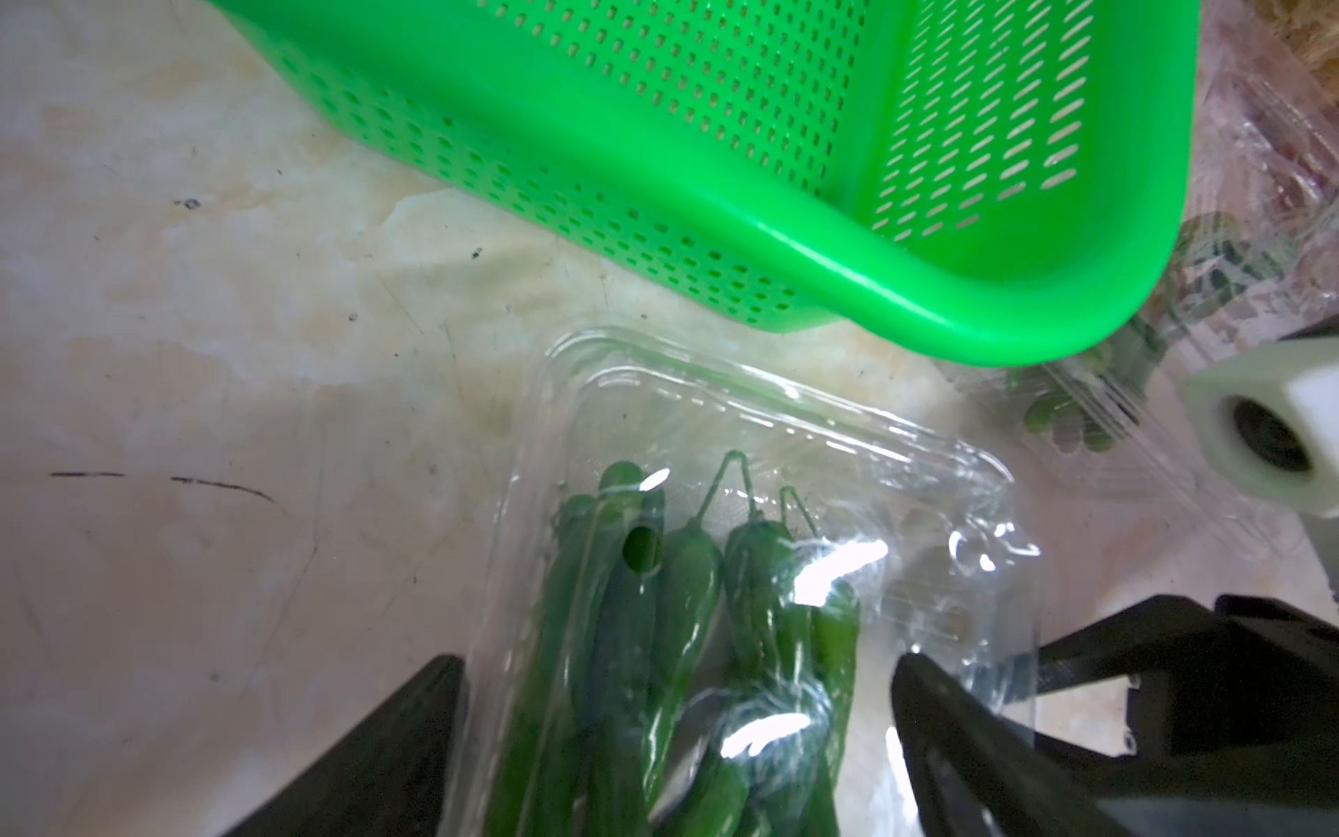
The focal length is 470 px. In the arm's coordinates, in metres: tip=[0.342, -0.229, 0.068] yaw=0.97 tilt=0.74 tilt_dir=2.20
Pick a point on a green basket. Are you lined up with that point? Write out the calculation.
Green basket: at (909, 167)
Where the gripper would land if lowered vertically: (621, 624)
Gap right in the image ≈ 0.098 m
Gap up in the image ≈ 0.149 m
Image right, in the arm's axes = (cos(yaw), sin(yaw)) = (cos(0.97), sin(0.97)) = (0.565, 0.825)
Image up, in the arm's axes = (-sin(yaw), cos(yaw)) = (-0.825, 0.565)
Move = gap right · image right + gap up · image up = 0.098 · (0.565, 0.825) + 0.149 · (-0.825, 0.565) = (-0.068, 0.165) m
New position = tip + move = (0.342, -0.229) + (-0.068, 0.165) = (0.274, -0.064) m
Length of the move = √((-0.068)² + 0.165²) = 0.178 m
Lined up (within 0.02 m)? 0.178 ≥ 0.02, so no
